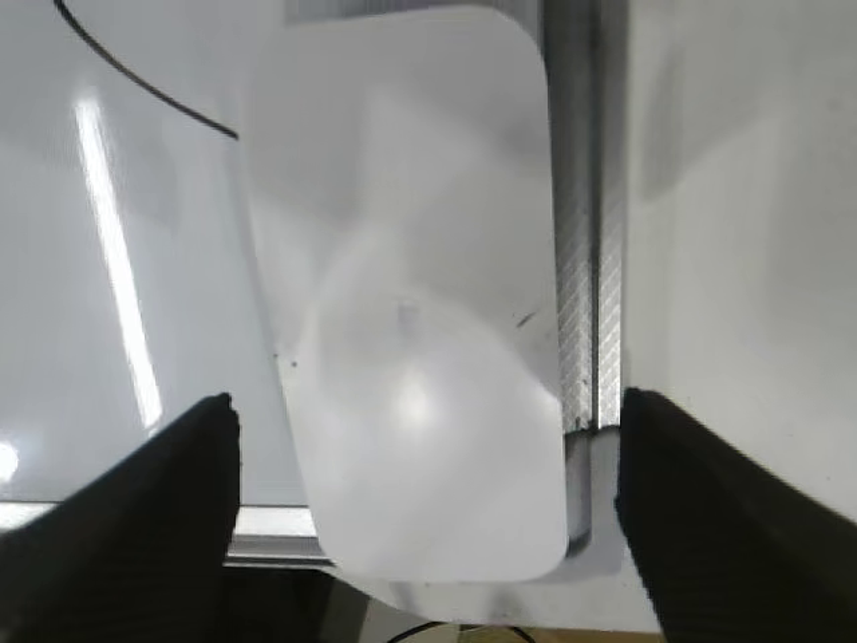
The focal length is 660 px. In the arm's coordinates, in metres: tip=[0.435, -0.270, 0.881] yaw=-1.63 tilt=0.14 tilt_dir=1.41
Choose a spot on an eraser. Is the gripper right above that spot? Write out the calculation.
Eraser: at (417, 308)
Where the gripper would land: (434, 386)
Offset right in the image ≈ -0.004 m
Offset up in the image ≈ 0.018 m
Image right, in the arm's axes = (cos(yaw), sin(yaw)) = (cos(-1.63), sin(-1.63)) = (-0.059, -0.998)
Image up, in the arm's axes = (-sin(yaw), cos(yaw)) = (0.998, -0.059)
Move = offset right · image right + offset up · image up = -0.004 · (-0.059, -0.998) + 0.018 · (0.998, -0.059) = (0.018, 0.003) m
Target = tip + move = (0.435, -0.270) + (0.018, 0.003) = (0.453, -0.267) m
Length of the move = √(0.018² + 0.003²) = 0.018 m
Lined up (within 0.02 m)? 0.018 < 0.02, so yes
